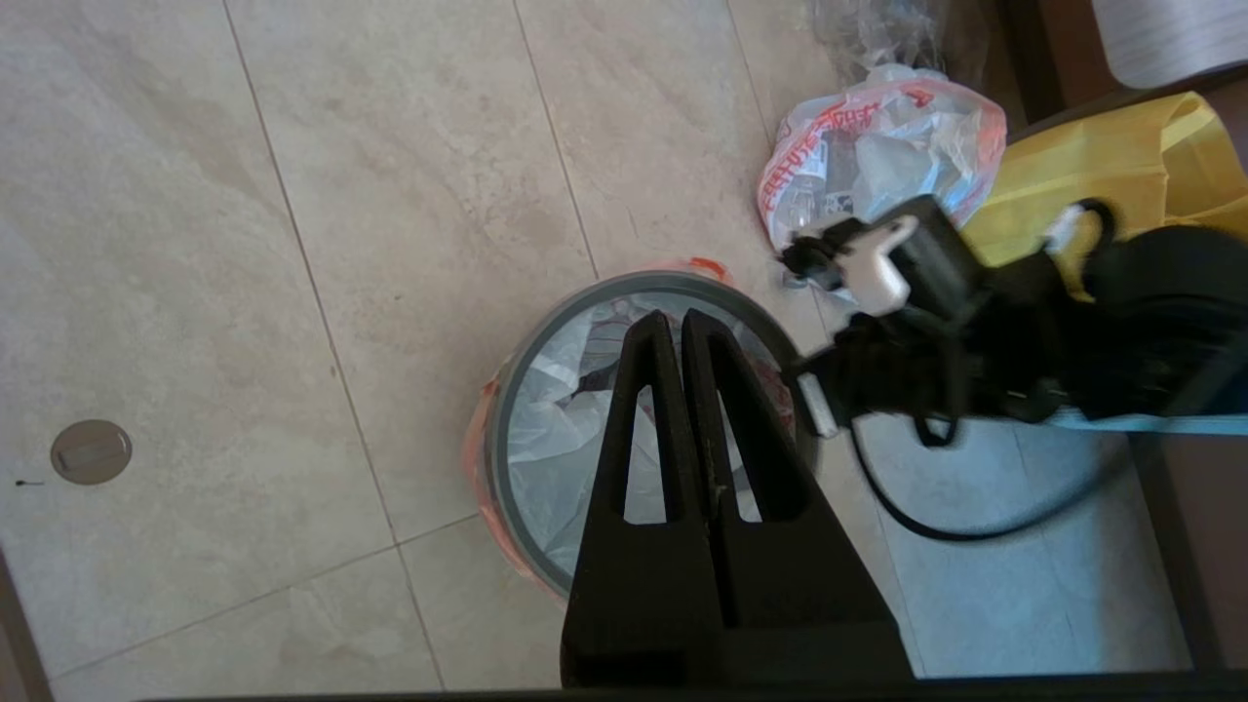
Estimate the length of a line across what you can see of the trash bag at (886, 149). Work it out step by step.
Real span ≈ 26.1 cm
Endpoints: (765, 167), (1006, 133)
Span in the image = √((1006 - 765)² + (167 - 133)²) = 243 px
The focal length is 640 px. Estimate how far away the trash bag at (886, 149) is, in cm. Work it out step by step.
Distance = focal length · real span / span in the image = 640 · 26.1 / 243 = 68.7 cm
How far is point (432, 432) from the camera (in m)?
0.69
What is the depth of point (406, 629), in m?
0.66
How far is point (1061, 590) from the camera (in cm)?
102.7
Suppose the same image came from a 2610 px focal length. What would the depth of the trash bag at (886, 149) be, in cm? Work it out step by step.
Distance = focal length · real span / span in the image = 2610 · 26.1 / 243 = 280.3 cm
